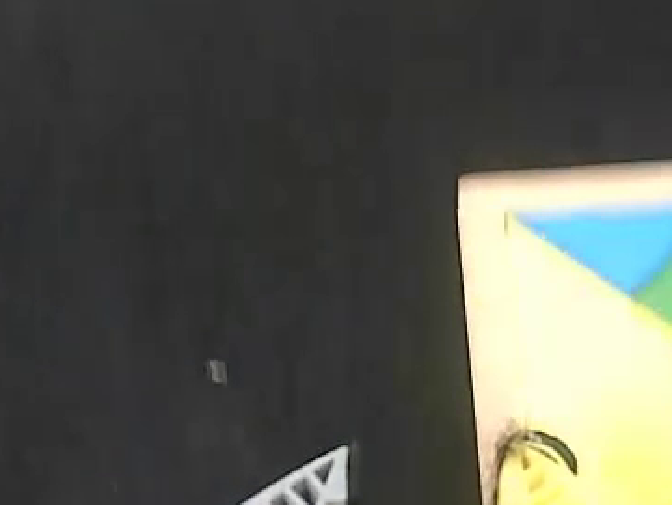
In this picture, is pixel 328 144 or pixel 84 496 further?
pixel 328 144

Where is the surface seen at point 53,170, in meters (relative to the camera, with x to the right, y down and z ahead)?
(-0.071, -0.020, 0.222)

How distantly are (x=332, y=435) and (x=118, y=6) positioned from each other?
143mm

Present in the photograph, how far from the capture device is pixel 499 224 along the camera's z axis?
0.635ft

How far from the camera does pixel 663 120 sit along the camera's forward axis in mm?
208

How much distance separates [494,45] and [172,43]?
0.087 m

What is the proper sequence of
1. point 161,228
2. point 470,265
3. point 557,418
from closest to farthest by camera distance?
1. point 557,418
2. point 470,265
3. point 161,228

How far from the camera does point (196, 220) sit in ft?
0.685

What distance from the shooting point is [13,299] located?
8.01 inches

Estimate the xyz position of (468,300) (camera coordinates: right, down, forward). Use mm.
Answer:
(29, 10, 183)

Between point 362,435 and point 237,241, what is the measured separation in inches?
2.27

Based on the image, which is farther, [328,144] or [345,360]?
[328,144]

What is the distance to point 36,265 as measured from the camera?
0.682 feet

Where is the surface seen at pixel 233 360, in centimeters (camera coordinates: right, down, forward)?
(-2.3, 2.4, 18.8)

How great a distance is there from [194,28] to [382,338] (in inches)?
4.29

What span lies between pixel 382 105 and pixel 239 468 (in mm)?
100

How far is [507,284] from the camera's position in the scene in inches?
7.26

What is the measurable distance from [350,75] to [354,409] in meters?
0.093

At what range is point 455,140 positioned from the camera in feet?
0.696

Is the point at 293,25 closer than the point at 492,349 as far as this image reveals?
No

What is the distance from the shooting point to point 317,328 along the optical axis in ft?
0.622

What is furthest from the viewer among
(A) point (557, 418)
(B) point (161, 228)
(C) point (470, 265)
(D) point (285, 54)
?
(D) point (285, 54)

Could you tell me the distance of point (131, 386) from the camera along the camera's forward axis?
188 millimetres
